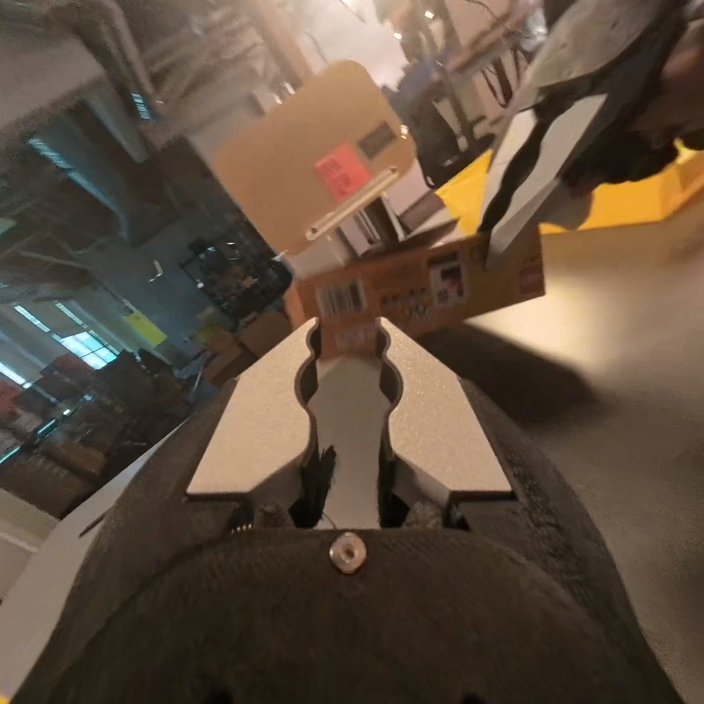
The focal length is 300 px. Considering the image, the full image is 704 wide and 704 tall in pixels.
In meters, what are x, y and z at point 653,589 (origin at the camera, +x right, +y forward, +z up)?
(0.119, 0.117, -0.094)

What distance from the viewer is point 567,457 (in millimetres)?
170

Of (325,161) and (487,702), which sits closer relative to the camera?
(487,702)

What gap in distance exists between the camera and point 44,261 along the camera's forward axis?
425.4 cm

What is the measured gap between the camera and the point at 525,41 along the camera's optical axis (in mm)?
2153

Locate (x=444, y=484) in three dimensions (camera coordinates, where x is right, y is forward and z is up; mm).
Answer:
(20, 65, -29)

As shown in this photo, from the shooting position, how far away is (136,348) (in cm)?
492.3

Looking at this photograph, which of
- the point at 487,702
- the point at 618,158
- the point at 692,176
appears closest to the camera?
the point at 487,702

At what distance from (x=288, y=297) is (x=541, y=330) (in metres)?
0.219

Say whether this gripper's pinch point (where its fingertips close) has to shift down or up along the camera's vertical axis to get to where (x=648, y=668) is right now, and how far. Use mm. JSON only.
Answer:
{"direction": "down", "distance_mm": 60}

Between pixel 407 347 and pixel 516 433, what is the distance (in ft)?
0.153

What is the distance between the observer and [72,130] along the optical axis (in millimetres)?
2957

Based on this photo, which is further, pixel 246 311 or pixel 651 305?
pixel 246 311

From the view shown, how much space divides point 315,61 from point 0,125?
4046mm

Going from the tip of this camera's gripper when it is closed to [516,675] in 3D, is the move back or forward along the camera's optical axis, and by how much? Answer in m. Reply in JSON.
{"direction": "back", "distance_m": 0.114}

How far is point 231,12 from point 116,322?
175.24 inches

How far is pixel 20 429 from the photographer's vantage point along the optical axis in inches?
104.52

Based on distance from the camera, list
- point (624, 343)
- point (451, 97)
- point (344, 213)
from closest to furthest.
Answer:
point (624, 343) < point (344, 213) < point (451, 97)

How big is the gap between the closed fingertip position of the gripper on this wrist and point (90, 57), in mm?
3263

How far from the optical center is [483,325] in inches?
12.37

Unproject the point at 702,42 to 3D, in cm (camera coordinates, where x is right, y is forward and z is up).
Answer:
(17.7, 14.9, 15.7)

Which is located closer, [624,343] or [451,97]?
[624,343]

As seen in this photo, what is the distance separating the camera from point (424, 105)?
7.066ft

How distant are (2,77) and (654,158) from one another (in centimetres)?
336.5

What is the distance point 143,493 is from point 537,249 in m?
0.269

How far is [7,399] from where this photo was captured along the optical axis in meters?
2.994

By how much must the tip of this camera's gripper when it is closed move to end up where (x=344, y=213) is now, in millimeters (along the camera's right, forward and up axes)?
(-14, 411, 248)
